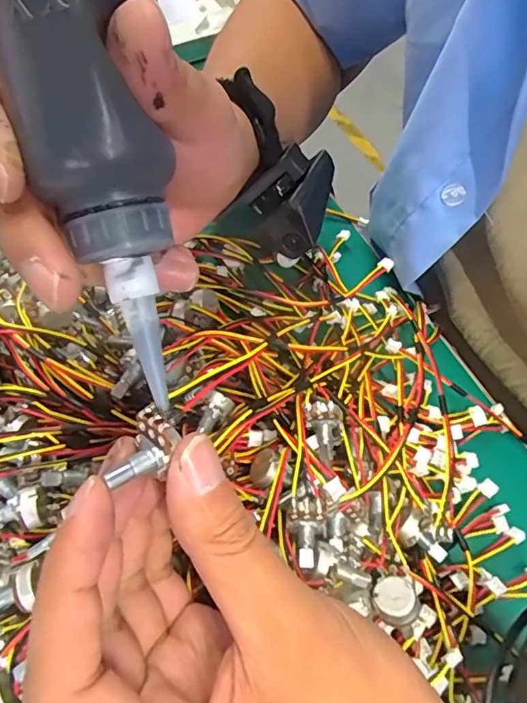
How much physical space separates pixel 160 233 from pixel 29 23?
6.0 centimetres

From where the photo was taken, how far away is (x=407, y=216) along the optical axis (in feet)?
0.92

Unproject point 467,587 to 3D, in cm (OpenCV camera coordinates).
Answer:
(9.2, 10.5, 26.0)

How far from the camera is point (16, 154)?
12.9 cm

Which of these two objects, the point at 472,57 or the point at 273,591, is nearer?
the point at 273,591

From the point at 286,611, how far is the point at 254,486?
0.272ft

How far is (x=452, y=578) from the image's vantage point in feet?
0.87

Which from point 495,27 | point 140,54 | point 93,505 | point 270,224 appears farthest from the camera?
point 270,224

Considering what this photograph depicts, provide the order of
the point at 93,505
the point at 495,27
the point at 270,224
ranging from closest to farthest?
1. the point at 93,505
2. the point at 495,27
3. the point at 270,224

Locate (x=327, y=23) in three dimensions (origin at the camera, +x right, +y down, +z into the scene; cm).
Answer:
(4.2, -21.7, 32.9)

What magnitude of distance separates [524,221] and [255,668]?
0.754ft

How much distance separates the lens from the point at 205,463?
157 mm

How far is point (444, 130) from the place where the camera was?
0.802 ft

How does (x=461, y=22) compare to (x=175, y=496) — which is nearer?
(x=175, y=496)

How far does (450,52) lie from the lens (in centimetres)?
22.2

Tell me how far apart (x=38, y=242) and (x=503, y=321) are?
0.851 ft

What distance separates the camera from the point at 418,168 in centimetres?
26.4

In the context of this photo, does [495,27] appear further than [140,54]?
Yes

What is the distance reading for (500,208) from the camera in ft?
0.86

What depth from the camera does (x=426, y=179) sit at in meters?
0.26

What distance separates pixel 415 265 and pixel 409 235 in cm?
1.8

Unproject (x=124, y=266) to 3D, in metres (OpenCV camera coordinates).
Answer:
(-0.040, -0.025, 0.146)
